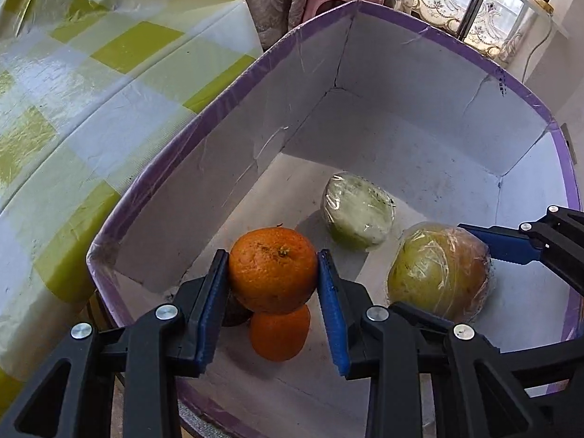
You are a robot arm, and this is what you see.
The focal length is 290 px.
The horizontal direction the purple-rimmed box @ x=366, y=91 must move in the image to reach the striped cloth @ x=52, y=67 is left.
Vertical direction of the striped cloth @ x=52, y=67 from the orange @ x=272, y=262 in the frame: up
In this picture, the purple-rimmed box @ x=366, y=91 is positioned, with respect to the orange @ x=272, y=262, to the right.
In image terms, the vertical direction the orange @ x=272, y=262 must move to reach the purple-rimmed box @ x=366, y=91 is up.
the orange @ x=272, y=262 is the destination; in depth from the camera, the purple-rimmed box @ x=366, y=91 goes closer
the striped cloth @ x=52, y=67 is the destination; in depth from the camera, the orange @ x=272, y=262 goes farther
